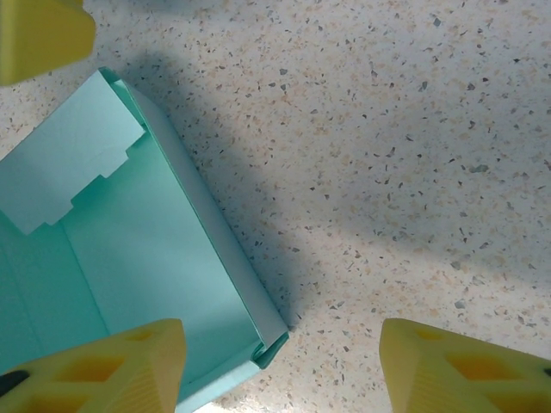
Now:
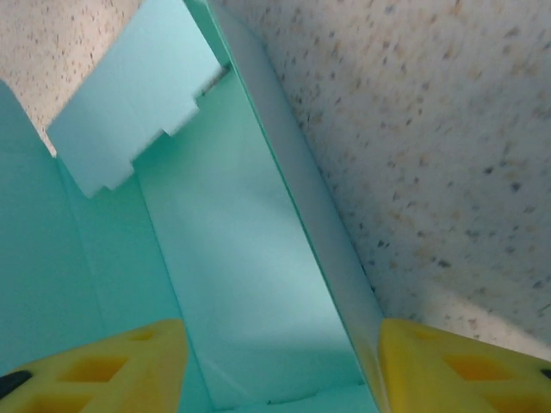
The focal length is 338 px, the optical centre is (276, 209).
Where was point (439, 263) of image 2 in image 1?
[292, 250]
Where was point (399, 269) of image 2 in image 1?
[269, 258]
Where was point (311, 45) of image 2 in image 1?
[201, 115]
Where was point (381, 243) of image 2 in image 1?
[257, 243]
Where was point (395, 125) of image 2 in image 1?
[258, 165]
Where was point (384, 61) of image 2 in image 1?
[248, 126]
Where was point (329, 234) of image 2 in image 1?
[219, 236]
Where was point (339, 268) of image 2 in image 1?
[226, 255]
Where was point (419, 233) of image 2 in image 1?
[279, 232]
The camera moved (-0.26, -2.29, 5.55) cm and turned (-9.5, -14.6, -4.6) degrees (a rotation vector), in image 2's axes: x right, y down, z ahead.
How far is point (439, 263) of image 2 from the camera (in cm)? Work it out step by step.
Match in image 1: (292, 250)
Lens distortion: small
Without the rotation = (292, 250) rotated by (9.5, 14.6, 4.6) degrees = (380, 199)
Disparity in y = 199 − 263 = -64 px
Pixels from centre = 199 − 209 = -10 px
Depth = (focal length × move down − pixels from centre × move ahead) / disparity = (338 × (-2.29) − (-10) × 5.55) / (-64) = (-774.02 − (-55.5)) / (-64) = -718.52 / (-64) = 11.2 cm
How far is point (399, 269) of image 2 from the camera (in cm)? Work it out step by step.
Match in image 1: (269, 258)
Lens distortion: small
Without the rotation = (269, 258) rotated by (9.5, 14.6, 4.6) degrees = (355, 205)
Disparity in y = 205 − 269 = -64 px
Pixels from centre = 205 − 209 = -4 px
Depth = (focal length × move down − pixels from centre × move ahead) / disparity = (338 × (-2.29) − (-4) × 5.55) / (-64) = (-774.02 − (-22.2)) / (-64) = -751.82 / (-64) = 11.7 cm
